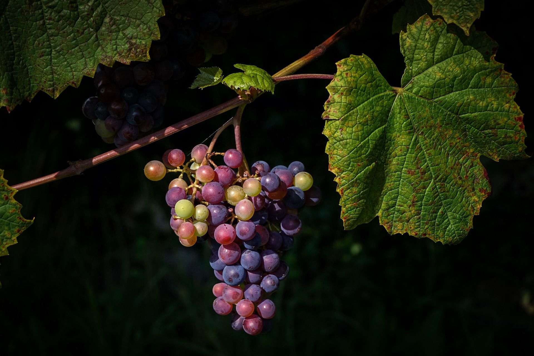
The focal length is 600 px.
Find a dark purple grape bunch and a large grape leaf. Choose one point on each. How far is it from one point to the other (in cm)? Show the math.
Dark purple grape bunch: pixel (237, 224), depth ≈ 42.3 cm
Large grape leaf: pixel (422, 133), depth ≈ 41.8 cm
Offset across the image ≈ 14.4 cm
Depth offset = 42.3 - 41.8 = 0.5 cm
Total distance = sqrt(offset across the image^2 + depth offset^2) = sqrt(14.4^2 + 0.5^2) = 14.4 cm
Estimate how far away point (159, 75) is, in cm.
43.4
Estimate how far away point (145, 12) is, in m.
0.392
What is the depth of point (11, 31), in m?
0.393
